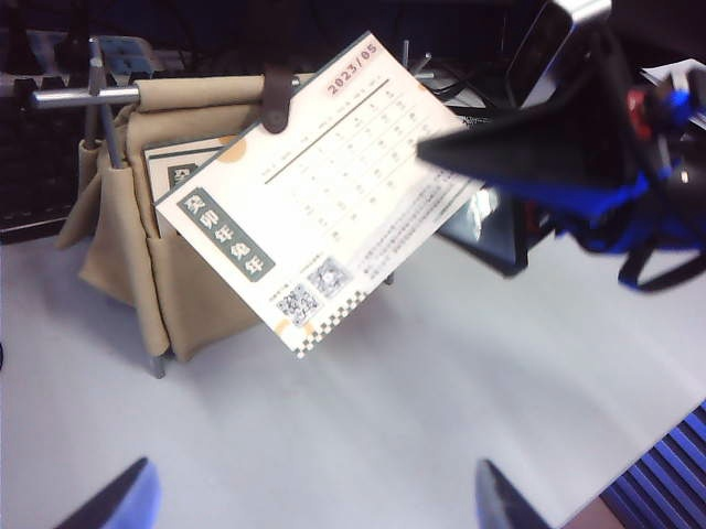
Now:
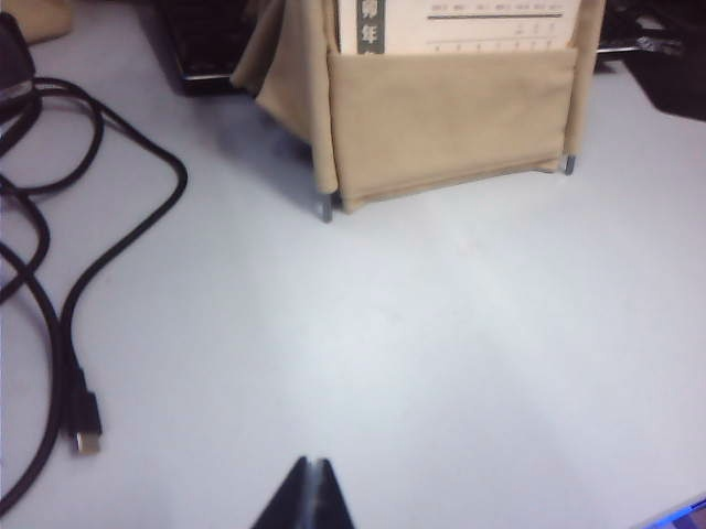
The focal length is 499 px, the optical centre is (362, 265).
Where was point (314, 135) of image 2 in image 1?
[139, 308]
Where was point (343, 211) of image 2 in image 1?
[177, 361]
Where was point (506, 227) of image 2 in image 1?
[331, 354]
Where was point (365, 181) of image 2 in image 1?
[196, 335]
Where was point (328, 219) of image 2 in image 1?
[160, 374]
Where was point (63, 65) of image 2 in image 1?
out of view
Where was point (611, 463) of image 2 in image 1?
out of view
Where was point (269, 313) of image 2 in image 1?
hidden
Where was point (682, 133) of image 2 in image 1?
hidden
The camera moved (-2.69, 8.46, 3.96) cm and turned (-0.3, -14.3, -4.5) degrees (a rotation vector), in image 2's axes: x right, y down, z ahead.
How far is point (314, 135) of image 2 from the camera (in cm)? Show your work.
Same point in image 1: (139, 308)
Lens distortion: small
Corrected for the turn = (139, 308) rotated by (0.3, 14.3, 4.5) degrees = (274, 291)
Parallax in y = 291 - 135 = 156 px
Pixels from centre = 291 - 265 = 26 px
Depth = (focal length * move down - pixels from centre * move ahead) / parallax = (499 * 8.46 - 26 * 3.96) / 156 = (4221.54 - 102.96) / 156 = 4118.58 / 156 = 26.4 cm
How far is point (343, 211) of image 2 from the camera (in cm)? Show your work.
Same point in image 1: (177, 361)
Lens distortion: small
Corrected for the turn = (177, 361) rotated by (0.3, 14.3, 4.5) degrees = (303, 344)
Parallax in y = 344 - 211 = 133 px
Pixels from centre = 344 - 265 = 79 px
Depth = (focal length * move down - pixels from centre * move ahead) / parallax = (499 * 8.46 - 79 * 3.96) / 133 = (4221.54 - 312.84) / 133 = 3908.7 / 133 = 29.4 cm
